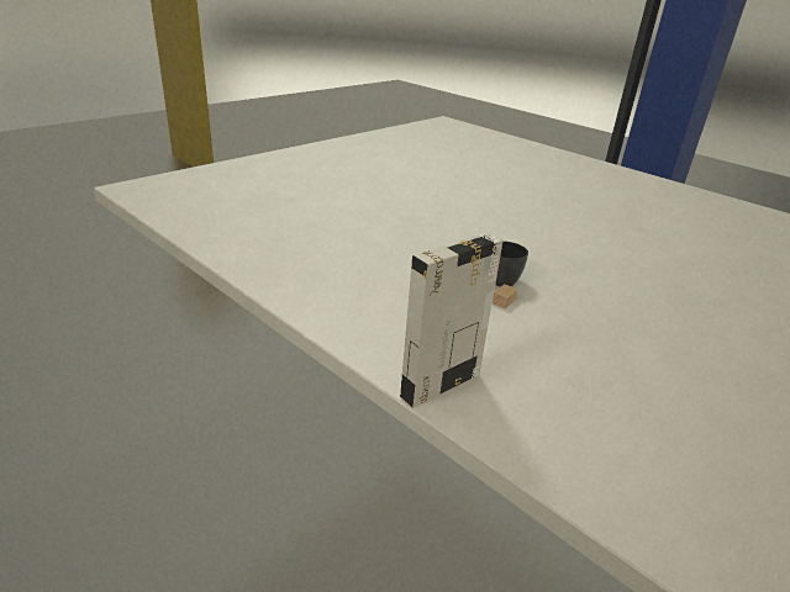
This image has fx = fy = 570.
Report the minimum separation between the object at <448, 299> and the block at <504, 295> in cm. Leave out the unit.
16.2
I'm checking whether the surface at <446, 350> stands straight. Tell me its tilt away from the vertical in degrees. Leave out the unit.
0
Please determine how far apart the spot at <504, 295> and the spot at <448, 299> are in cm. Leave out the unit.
27.0
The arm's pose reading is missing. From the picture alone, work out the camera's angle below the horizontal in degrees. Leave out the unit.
31
